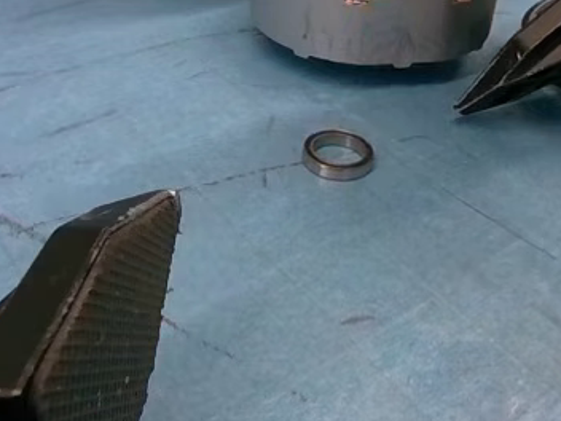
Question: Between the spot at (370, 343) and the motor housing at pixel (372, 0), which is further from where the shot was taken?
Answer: motor housing at pixel (372, 0)

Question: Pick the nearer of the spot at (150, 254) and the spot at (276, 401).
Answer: spot at (150, 254)

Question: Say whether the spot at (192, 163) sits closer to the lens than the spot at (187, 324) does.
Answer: No.

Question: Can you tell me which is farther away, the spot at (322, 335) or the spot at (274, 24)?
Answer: spot at (274, 24)

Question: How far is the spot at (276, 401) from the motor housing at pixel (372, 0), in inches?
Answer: 5.1

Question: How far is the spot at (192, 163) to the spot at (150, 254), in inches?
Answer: 3.3

